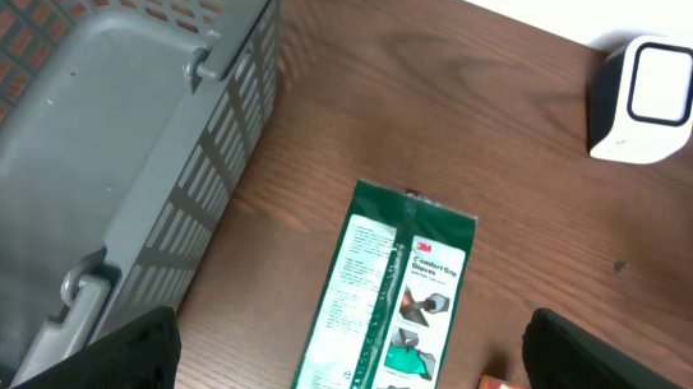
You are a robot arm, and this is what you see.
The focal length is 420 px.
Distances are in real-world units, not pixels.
point-to-point distance the spot at (347, 171)–the spot at (198, 213): 199 mm
the spot at (198, 213) depth estimate: 300 mm
the spot at (166, 4) camera distance: 408 mm
the spot at (605, 68) observed depth: 478 mm
